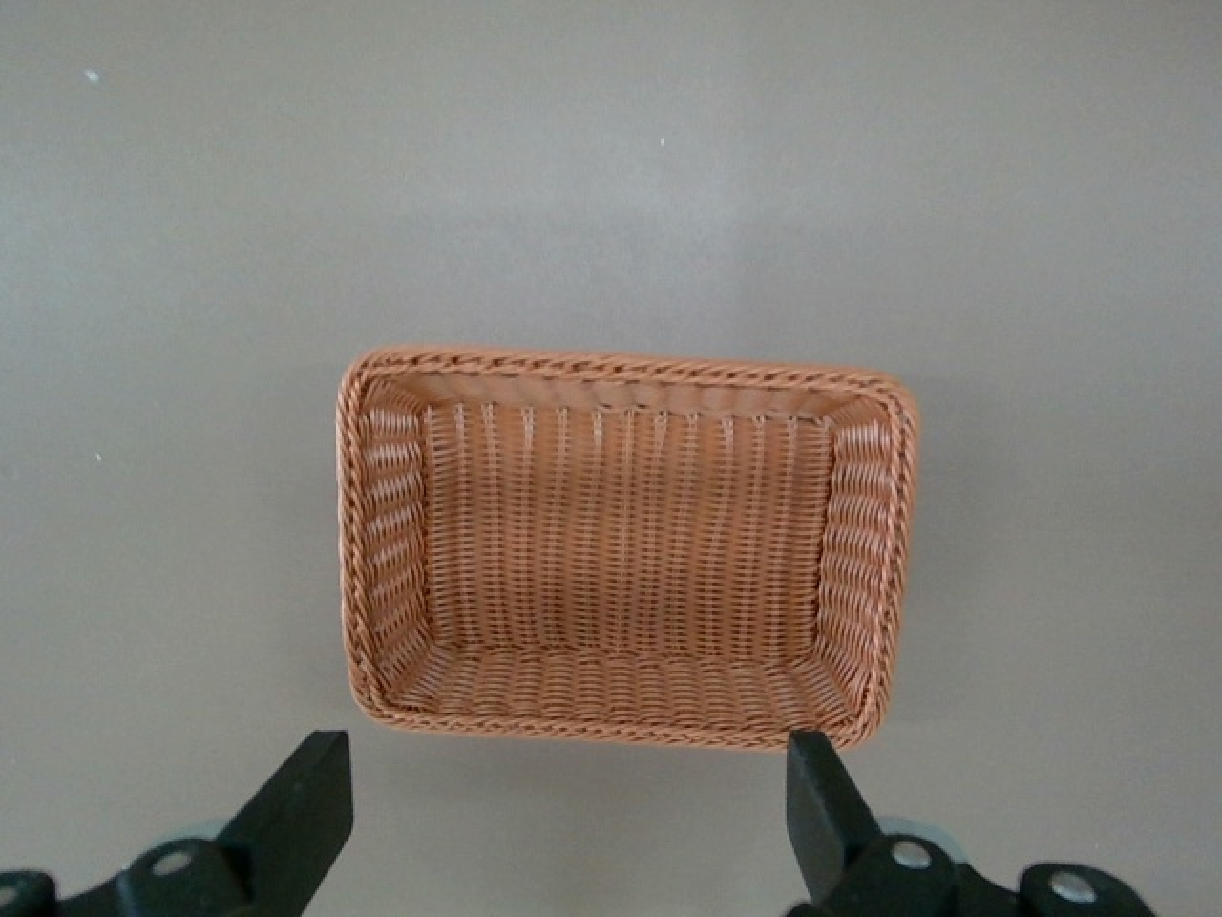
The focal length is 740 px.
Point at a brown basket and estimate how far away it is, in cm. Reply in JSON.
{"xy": [600, 545], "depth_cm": 50.9}
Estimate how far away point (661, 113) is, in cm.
46.4
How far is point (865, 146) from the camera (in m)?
0.465
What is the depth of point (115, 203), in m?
0.479
